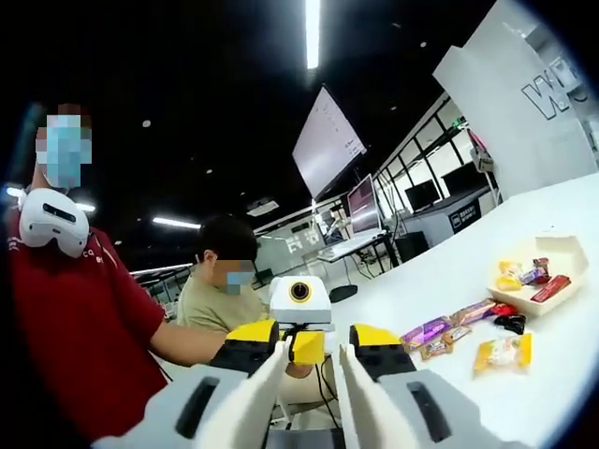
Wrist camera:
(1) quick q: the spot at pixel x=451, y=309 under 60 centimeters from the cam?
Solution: Yes
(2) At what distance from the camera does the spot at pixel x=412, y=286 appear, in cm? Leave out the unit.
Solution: 44.4
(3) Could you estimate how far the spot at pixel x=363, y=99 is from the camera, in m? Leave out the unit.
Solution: 2.381
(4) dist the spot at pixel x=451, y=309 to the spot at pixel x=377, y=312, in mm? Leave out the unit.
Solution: 173
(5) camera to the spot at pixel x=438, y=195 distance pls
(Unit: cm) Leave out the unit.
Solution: 256.3
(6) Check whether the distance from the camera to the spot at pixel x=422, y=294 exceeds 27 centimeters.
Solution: Yes
